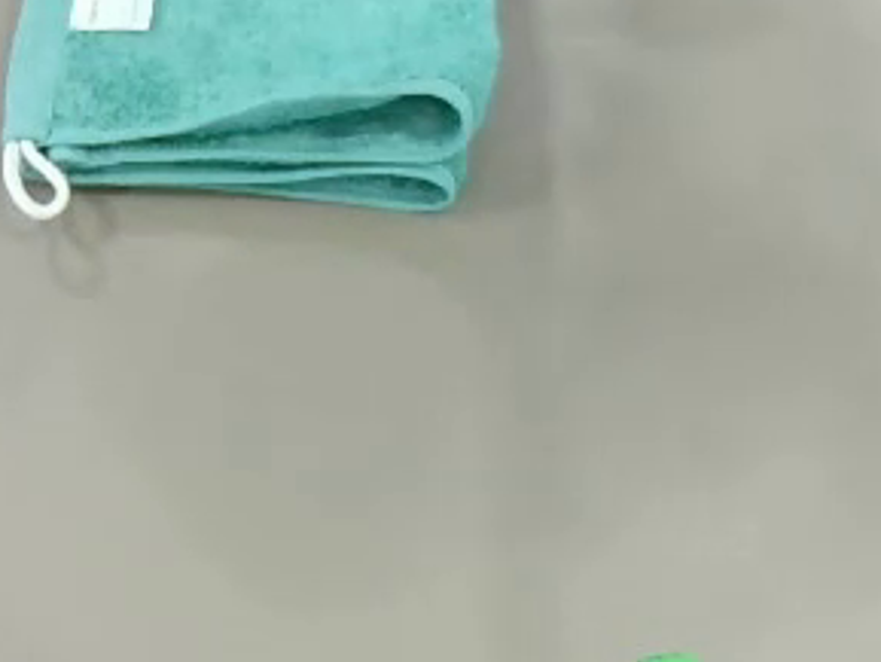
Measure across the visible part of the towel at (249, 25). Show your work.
Actual span ≈ 18.2 cm
Edge pixels: (19, 25), (495, 25)
Apparent span = 495 - 19 = 476 px
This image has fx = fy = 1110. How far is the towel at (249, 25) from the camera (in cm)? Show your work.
Distance from the camera = focal length · actual span / apparent span = 1110 · 18.2 / 476 = 42.4 cm
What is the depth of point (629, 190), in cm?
40.8
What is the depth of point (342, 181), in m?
0.396
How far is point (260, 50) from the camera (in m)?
0.401
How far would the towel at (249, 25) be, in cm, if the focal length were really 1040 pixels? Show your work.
Distance from the camera = focal length · actual span / apparent span = 1040 · 18.2 / 476 = 39.8 cm
